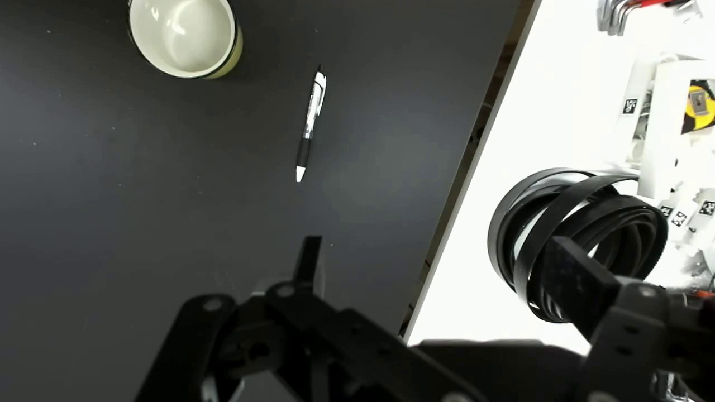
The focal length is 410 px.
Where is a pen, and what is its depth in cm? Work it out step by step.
Position in the image: (321, 81)
Opposite edges: (297, 181), (322, 73)
Size in pixels = sqrt((322 - 297)^2 + (181 - 73)^2) = 111 px
True size ≈ 13.1 cm
Depth = focal length * true size / size in pixels = 410 * 13.1 / 111 = 48.4 cm
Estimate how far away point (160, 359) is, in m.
0.088
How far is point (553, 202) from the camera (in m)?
0.527
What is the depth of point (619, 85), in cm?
55.9
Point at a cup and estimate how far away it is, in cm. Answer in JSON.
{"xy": [185, 31], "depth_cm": 39.0}
